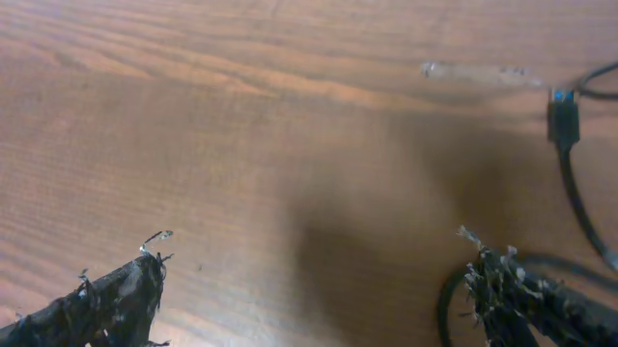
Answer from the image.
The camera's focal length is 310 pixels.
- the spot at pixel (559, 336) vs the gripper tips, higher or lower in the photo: Lower
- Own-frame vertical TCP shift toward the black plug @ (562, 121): Up
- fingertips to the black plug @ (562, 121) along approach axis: 124 millimetres
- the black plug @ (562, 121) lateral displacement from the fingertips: Right 164 millimetres
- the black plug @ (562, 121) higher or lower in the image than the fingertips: Higher
